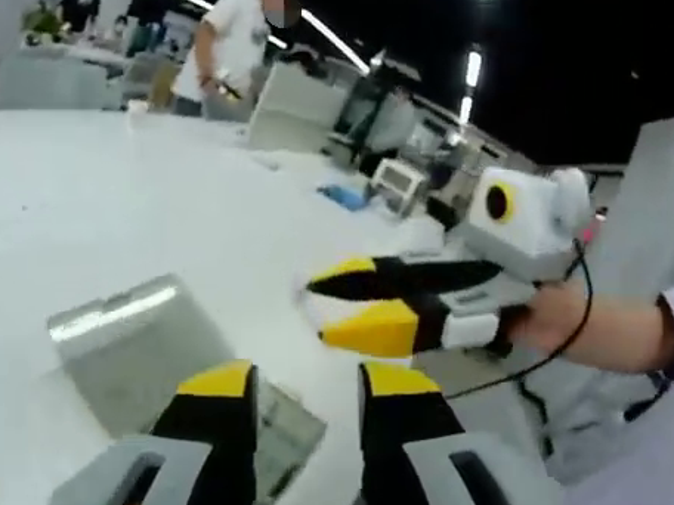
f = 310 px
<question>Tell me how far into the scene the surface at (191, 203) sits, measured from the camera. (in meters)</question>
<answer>About 0.612 m</answer>
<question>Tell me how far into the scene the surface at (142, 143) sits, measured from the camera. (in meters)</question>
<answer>About 0.738 m</answer>
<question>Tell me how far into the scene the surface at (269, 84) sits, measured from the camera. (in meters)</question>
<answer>About 1.024 m</answer>
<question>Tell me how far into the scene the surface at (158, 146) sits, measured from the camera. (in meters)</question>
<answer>About 0.775 m</answer>
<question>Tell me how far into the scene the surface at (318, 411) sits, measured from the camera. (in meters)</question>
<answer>About 0.350 m</answer>
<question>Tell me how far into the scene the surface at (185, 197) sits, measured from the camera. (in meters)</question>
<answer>About 0.616 m</answer>
